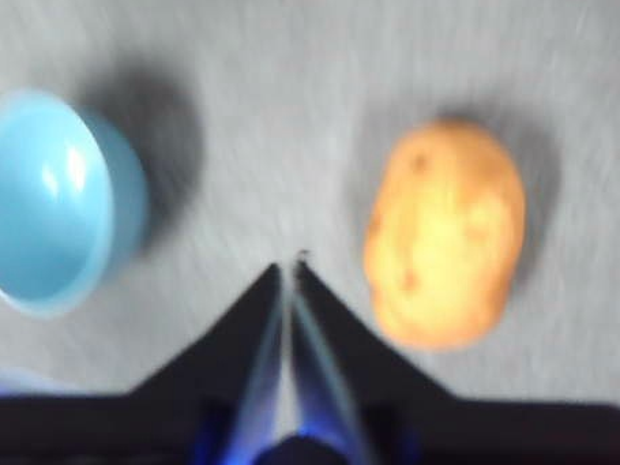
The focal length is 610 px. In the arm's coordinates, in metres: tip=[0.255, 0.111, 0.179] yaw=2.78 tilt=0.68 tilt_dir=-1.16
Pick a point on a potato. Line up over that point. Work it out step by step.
Potato: pixel (444, 233)
Going straight down, the gripper lands at: (442, 252)
Gap right in the image ≈ 0.001 m
Gap up in the image ≈ 0.008 m
Image right, in the arm's axes = (cos(yaw), sin(yaw)) = (cos(2.78), sin(2.78)) = (-0.935, 0.354)
Image up, in the arm's axes = (-sin(yaw), cos(yaw)) = (-0.354, -0.935)
Move = gap right × image right + gap up × image up = 0.001 × (-0.935, 0.354) + 0.008 × (-0.354, -0.935) = (-0.004, -0.007) m
Goal = tip + move = (0.255, 0.111) + (-0.004, -0.007) = (0.251, 0.104) m
Distance to move = √((-0.004)² + (-0.007)²) = 0.008 m
Lined up before moving (within 0.02 m)? 0.008 < 0.02, so yes
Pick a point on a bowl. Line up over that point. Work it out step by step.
Bowl: pixel (51, 202)
Going straight down, the gripper lands at: (442, 252)
Gap right in the image ≈ -0.268 m
Gap up in the image ≈ 0.022 m
Image right, in the arm's axes = (cos(yaw), sin(yaw)) = (cos(2.78), sin(2.78)) = (-0.935, 0.354)
Image up, in the arm's axes = (-sin(yaw), cos(yaw)) = (-0.354, -0.935)
Move = gap right × image right + gap up × image up = -0.268 × (-0.935, 0.354) + 0.022 × (-0.354, -0.935) = (0.243, -0.115) m
Goal = tip + move = (0.255, 0.111) + (0.243, -0.115) = (0.498, -0.004) m
Distance to move = √(0.243² + (-0.115)²) = 0.269 m
Lined up before moving (within 0.02 m)? 0.269 ≥ 0.02, so no
